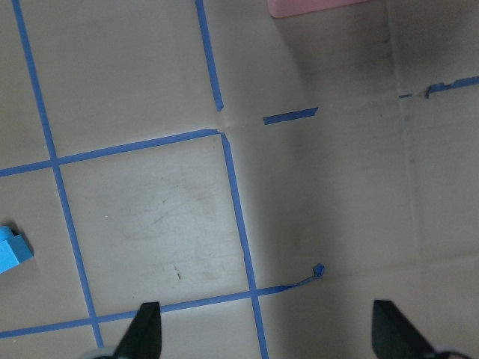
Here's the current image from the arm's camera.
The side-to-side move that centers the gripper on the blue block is 32.1cm to the left.
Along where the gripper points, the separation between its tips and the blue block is 30.1cm.
